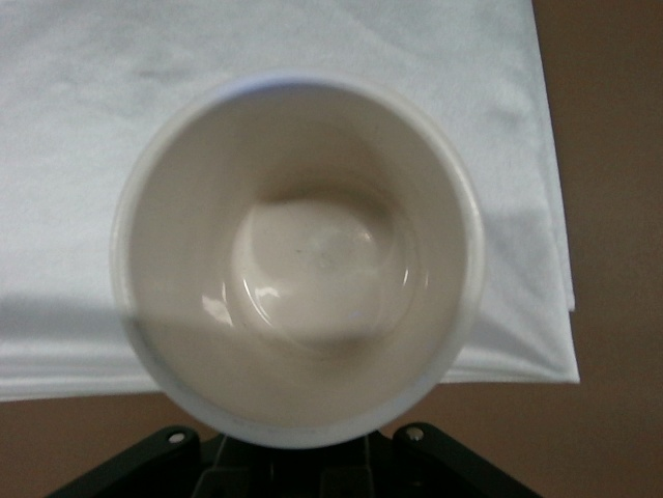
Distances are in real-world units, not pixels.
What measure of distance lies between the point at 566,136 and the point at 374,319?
6.79 inches

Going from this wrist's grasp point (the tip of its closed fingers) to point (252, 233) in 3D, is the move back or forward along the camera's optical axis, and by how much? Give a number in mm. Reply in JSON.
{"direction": "forward", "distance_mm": 19}

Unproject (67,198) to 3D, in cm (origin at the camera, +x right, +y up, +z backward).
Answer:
(-18.3, 3.6, -27.3)

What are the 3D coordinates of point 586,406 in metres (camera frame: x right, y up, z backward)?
(0.141, -0.087, -0.221)

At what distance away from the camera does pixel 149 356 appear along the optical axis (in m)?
0.099

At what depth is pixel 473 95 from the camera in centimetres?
24.8

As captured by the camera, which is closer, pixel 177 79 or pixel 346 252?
pixel 346 252

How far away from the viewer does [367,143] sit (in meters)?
0.133

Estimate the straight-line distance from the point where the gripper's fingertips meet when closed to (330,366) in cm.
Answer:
1.5

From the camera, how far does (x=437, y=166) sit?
0.111 metres

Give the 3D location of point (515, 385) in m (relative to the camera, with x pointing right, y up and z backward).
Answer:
(0.103, -0.076, -0.226)

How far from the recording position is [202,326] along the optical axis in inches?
5.46

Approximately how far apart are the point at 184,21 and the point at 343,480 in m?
0.312

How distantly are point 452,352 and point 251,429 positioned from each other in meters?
0.051

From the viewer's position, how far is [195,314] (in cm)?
13.8

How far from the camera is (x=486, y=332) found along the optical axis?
0.219 m

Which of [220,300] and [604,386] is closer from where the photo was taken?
[220,300]

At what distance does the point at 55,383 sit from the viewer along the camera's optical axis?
0.815 feet

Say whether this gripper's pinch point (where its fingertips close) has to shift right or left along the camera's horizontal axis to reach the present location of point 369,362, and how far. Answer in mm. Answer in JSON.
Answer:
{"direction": "right", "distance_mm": 25}

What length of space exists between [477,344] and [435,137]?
0.481ft

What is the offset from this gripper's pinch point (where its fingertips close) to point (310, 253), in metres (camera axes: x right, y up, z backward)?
(0.000, 0.058, -0.022)

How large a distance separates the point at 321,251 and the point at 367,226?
0.024 meters

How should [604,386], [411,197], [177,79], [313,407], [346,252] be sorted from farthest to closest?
1. [177,79]
2. [604,386]
3. [346,252]
4. [411,197]
5. [313,407]

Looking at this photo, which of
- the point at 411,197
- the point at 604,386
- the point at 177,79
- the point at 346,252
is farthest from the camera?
the point at 177,79

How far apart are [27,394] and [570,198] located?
35.9cm

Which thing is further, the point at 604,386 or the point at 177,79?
the point at 177,79

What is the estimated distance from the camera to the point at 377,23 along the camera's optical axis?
266 mm
